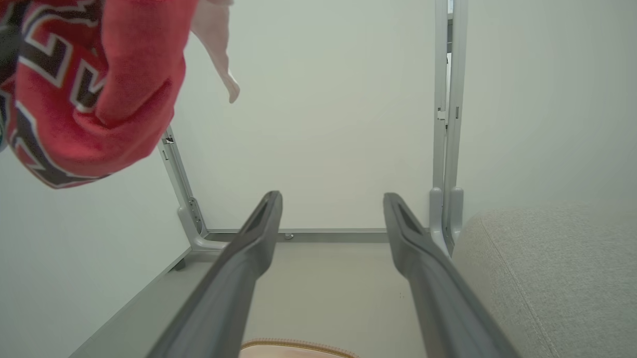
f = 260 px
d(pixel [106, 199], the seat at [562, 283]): 98.9 cm
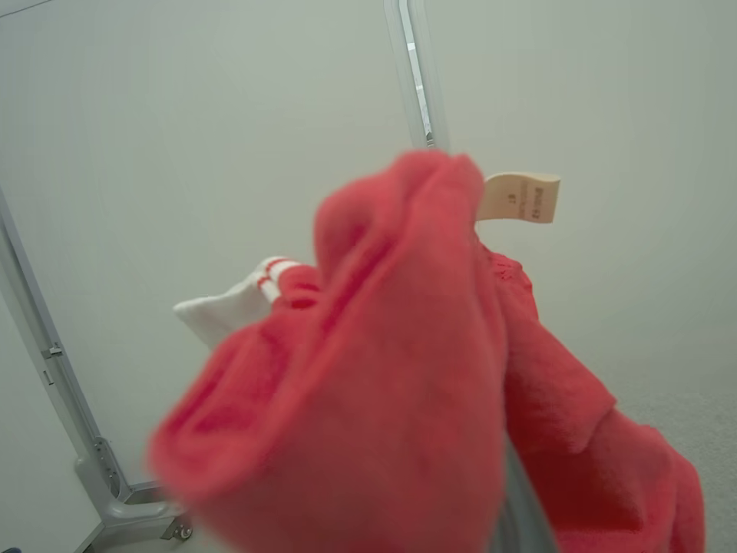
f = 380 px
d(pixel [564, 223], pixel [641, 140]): 25.7 cm
